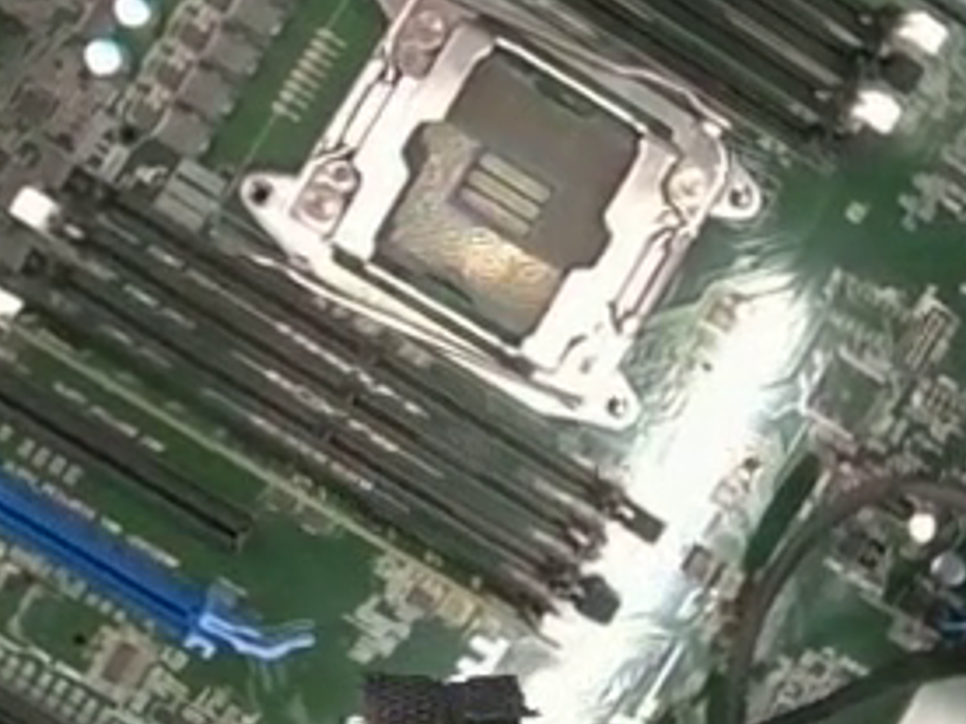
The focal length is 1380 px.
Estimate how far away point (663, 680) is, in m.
0.317
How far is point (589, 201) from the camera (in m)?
0.316
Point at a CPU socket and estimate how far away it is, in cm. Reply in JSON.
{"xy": [509, 190], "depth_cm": 31.5}
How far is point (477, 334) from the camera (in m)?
0.312
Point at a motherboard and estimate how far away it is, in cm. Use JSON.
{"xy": [376, 215], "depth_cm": 31.0}
